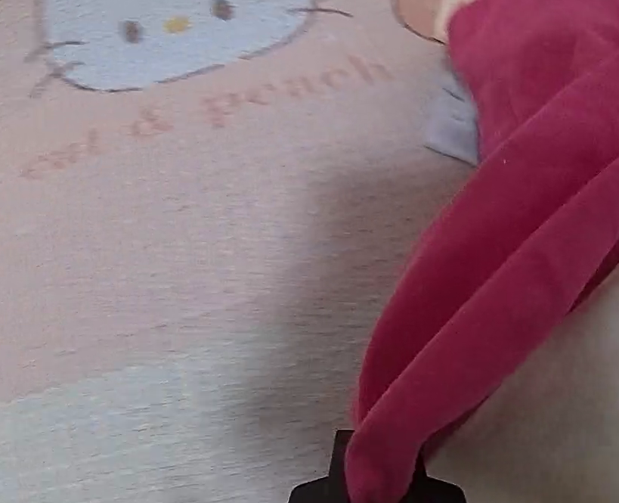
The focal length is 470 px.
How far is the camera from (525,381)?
0.124m

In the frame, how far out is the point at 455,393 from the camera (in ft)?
0.286

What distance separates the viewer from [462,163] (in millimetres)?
185

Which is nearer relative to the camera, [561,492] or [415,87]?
[561,492]

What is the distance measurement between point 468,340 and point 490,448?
0.058 metres

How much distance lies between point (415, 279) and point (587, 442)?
8.2 cm

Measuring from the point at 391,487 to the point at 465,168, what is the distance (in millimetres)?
138

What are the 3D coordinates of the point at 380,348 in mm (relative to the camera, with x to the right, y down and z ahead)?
(16, 22, 103)

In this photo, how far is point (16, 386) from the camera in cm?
13.6

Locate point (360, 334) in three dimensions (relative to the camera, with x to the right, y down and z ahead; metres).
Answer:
(0.017, 0.027, 0.151)

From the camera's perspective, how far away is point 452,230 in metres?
0.104

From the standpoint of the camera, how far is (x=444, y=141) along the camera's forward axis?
0.620 ft

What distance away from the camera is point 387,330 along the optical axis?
104 millimetres

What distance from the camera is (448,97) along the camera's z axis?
200 mm
